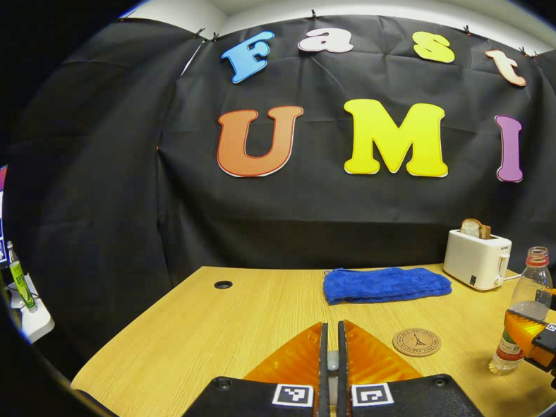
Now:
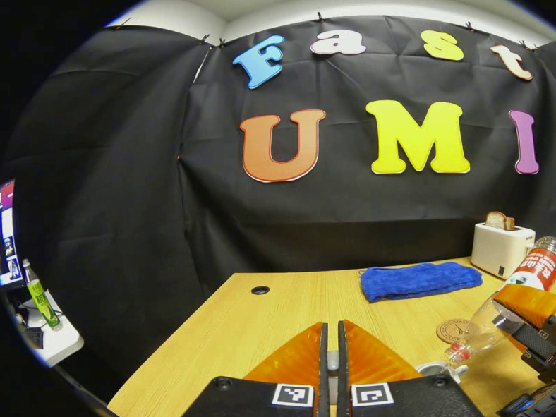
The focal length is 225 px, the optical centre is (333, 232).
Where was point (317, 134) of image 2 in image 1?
[292, 130]
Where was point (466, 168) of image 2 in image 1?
[443, 172]
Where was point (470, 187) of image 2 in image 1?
[447, 192]
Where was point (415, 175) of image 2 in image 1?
[389, 176]
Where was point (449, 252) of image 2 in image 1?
[420, 257]
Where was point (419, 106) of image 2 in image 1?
[399, 106]
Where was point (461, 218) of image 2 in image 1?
[434, 223]
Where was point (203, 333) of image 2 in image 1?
[161, 323]
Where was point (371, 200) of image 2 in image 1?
[341, 200]
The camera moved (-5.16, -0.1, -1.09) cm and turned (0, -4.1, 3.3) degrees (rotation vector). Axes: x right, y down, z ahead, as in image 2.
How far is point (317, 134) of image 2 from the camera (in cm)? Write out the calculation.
Match in image 1: (292, 130)
Lens distortion: too large to triangulate
Estimated depth: about 67.8 cm
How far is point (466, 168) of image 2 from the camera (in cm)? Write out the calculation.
Match in image 1: (443, 172)
Lens distortion: too large to triangulate
Estimated depth: about 62.8 cm
